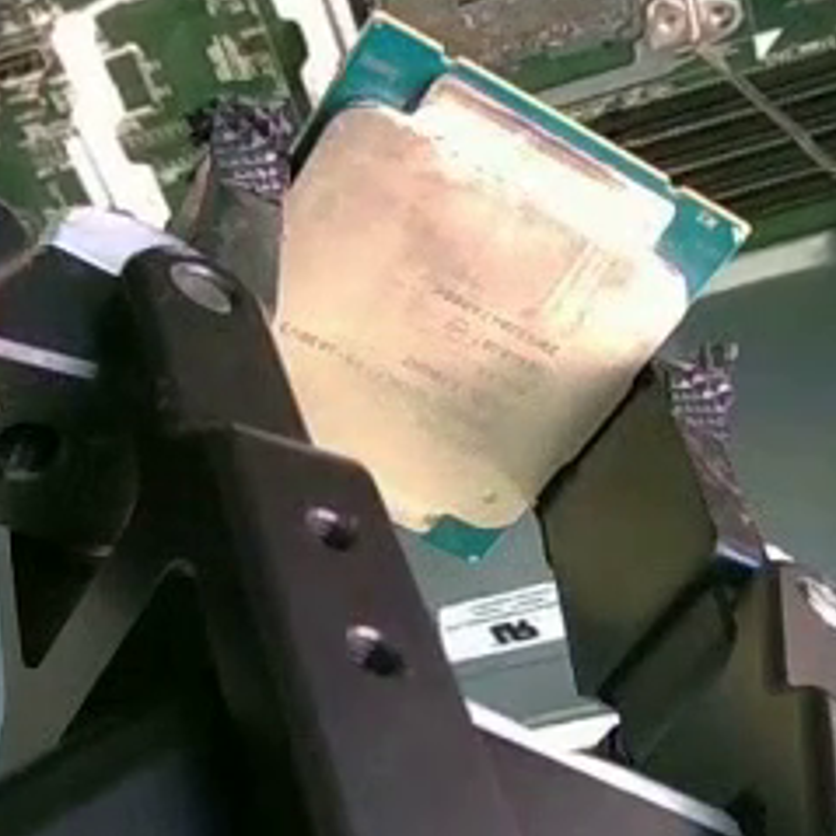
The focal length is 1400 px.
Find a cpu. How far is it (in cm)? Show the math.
Location: (487, 327)
Endpoints: (284, 202), (621, 401)
Span in pixels = sqrt((621 - 284)^2 + (401 - 202)^2) = 391 px
Actual span ≈ 4.1 cm
Depth = focal length * actual span / span in pixels = 1400 * 4.1 / 391 = 14.7 cm
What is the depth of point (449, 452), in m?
0.15
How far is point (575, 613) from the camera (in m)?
0.14
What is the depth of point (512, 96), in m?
0.14
